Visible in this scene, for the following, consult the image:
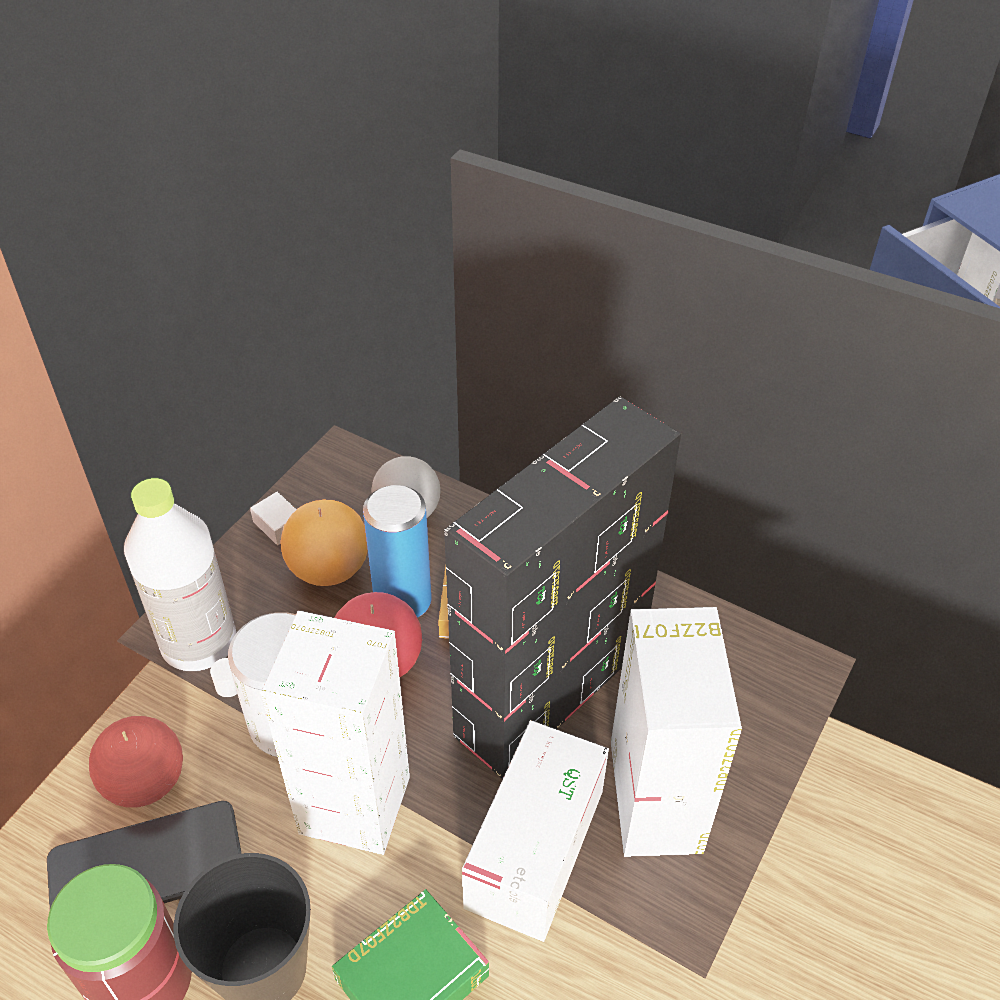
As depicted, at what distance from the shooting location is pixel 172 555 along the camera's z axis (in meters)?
0.913

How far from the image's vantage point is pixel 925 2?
3589mm

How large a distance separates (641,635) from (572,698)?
0.562 ft

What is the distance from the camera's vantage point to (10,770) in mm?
1466

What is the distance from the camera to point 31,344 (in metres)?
1.234

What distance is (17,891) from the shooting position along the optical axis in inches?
34.69

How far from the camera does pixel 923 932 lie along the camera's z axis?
2.836 ft

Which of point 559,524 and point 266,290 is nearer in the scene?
point 559,524

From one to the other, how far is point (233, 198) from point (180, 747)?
2168 millimetres

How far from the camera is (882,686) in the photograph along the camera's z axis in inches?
57.20

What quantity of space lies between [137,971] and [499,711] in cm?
30.4

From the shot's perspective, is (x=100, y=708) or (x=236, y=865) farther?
(x=100, y=708)

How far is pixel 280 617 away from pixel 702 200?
2061 mm

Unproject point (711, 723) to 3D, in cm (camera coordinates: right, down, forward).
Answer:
(14.1, 14.9, 76.8)

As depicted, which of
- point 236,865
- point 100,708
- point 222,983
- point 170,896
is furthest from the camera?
point 100,708

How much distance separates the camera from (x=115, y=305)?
255.1 cm

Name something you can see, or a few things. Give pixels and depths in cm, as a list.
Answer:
- block (272, 515): 111.1 cm
- box (413, 958): 82.0 cm

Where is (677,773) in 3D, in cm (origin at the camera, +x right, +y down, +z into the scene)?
(12.4, 19.2, 80.8)
